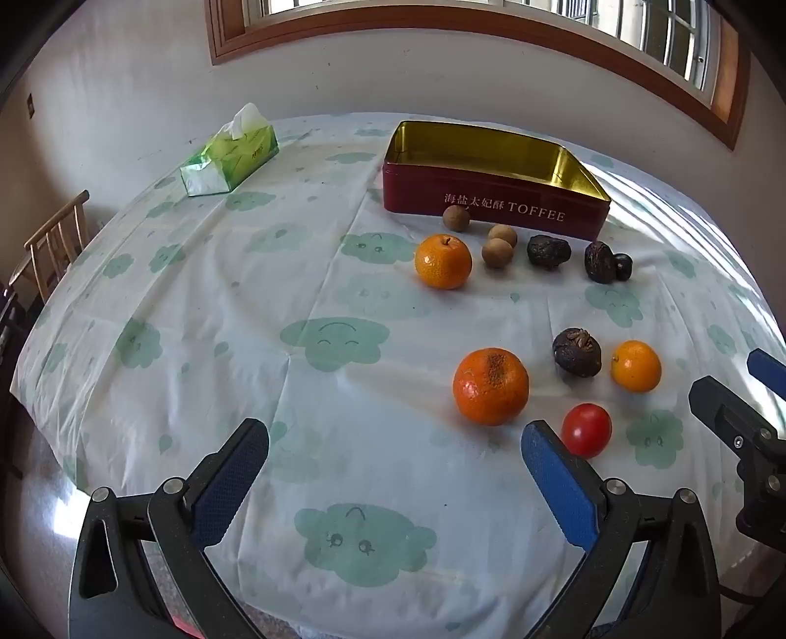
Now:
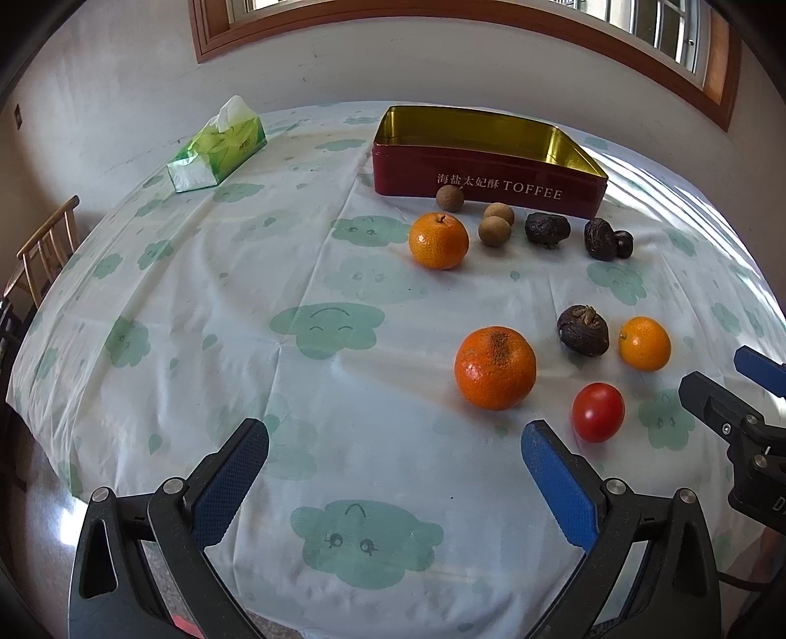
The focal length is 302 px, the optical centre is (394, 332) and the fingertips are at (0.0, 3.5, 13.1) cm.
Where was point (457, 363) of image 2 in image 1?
[455, 382]
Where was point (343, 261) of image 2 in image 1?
[351, 277]
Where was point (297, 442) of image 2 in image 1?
[303, 448]
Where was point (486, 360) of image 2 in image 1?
[482, 380]
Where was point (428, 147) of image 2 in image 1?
[436, 167]
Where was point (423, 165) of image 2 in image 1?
[431, 184]
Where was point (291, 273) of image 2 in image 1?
[300, 286]
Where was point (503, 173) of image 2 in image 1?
[508, 194]
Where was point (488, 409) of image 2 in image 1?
[483, 424]
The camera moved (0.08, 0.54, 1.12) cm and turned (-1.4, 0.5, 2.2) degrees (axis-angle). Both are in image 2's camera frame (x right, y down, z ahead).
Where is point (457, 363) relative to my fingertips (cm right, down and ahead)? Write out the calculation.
In image 1: (455, 382)
Lens distortion: small
With the camera's turn undone = (455, 382) rotated by (1.4, -0.5, -2.2) degrees = (454, 372)
Shift in y = 372 - 363 = 9 px, too small to triangulate
Estimated depth ≈ 14.3 cm
Right of the camera = (x - centre x) * depth / focal length = (457 - 394) * 14.3 / 302 = 3.0 cm
Down from the camera = (y - centre y) * depth / focal length = (363 - 332) * 14.3 / 302 = 1.5 cm
Offset = (right, down, depth) - fingertips = (3.0, 1.5, 14.3) - (0.0, 3.5, 13.1) = (3.0, -2.0, 1.2) cm
Is that point where the fingertips would close? no
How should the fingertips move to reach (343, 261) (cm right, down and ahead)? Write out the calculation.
In image 1: (351, 277)
Lens distortion: too large to triangulate
Estimated depth ≈ 21.3 cm
Right of the camera = (x - centre x) * depth / focal length = (343 - 394) * 21.3 / 302 = -3.6 cm
Down from the camera = (y - centre y) * depth / focal length = (261 - 332) * 21.3 / 302 = -5.0 cm
Offset = (right, down, depth) - fingertips = (-3.6, -5.0, 21.3) - (0.0, 3.5, 13.1) = (-3.6, -8.5, 8.2) cm
Is that point where the fingertips would close? no
